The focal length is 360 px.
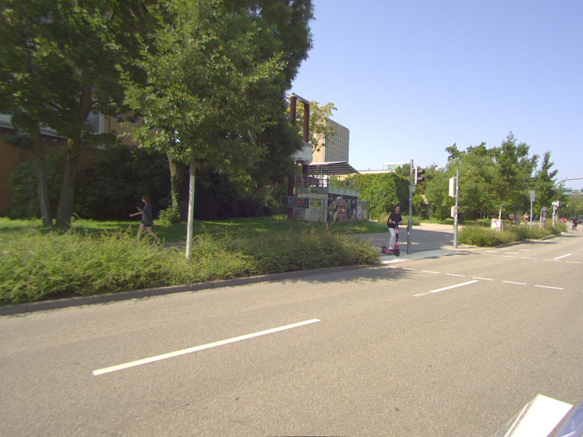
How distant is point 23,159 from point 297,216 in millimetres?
16686

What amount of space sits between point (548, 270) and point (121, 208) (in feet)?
76.2

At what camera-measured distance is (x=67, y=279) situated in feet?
20.2

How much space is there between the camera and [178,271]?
23.8 ft

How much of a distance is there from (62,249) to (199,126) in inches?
133

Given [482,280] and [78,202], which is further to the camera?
[78,202]

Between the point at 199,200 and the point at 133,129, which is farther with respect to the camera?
the point at 199,200

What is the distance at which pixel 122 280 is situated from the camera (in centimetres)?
711

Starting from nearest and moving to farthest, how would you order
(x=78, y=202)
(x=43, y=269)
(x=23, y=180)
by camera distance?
(x=43, y=269), (x=23, y=180), (x=78, y=202)

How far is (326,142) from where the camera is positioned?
5192cm

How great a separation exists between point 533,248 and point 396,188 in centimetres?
2865

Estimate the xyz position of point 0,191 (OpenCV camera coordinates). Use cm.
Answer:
(-1633, -148, 2116)

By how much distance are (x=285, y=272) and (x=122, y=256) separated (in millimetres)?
3537

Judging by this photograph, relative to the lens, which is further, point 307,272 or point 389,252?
point 389,252

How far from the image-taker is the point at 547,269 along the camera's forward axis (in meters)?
9.83

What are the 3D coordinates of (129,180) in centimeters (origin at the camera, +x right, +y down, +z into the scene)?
(-1110, -250, 2538)

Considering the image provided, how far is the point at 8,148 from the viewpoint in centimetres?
2134

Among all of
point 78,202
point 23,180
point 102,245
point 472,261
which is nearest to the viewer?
point 102,245

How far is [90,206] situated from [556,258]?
23.7 m

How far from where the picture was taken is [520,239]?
20841mm

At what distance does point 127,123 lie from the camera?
320 inches

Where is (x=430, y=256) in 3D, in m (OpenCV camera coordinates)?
(5.02, 1.31, 12.85)

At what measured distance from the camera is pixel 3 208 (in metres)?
21.3
